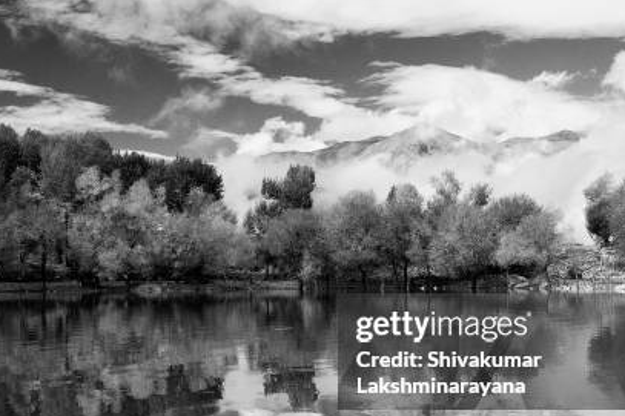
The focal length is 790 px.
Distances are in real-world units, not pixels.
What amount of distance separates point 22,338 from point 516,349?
22.0m

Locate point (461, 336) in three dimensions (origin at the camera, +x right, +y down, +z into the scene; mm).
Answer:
(6894, 6011, 36993)

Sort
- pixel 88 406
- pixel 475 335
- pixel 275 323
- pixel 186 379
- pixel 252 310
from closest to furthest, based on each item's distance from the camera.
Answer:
pixel 88 406, pixel 186 379, pixel 475 335, pixel 275 323, pixel 252 310

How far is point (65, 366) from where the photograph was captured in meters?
25.4

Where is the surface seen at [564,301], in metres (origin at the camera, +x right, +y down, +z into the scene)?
(23.89, 8.98, 76.72)

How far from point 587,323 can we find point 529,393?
26.9 m

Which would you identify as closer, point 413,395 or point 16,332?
point 413,395

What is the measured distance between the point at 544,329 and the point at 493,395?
72.9 ft

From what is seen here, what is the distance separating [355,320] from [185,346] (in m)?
19.7

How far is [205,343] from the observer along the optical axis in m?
34.1

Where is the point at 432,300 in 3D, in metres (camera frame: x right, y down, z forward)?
(11.88, 9.22, 79.32)

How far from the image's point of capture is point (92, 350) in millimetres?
30410

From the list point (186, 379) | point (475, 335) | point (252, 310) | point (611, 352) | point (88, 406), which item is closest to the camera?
point (88, 406)

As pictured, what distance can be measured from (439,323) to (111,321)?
19.9m

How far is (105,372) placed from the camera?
78.5 ft

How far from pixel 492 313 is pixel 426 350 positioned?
80.8 feet

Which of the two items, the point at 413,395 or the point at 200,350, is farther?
the point at 200,350

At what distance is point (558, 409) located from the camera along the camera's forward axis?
60.2 ft

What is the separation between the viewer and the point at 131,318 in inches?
1995

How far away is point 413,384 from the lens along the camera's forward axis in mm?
22087

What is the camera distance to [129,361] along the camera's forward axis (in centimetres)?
2674

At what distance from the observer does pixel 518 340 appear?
3684 centimetres

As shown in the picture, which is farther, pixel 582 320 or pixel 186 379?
pixel 582 320
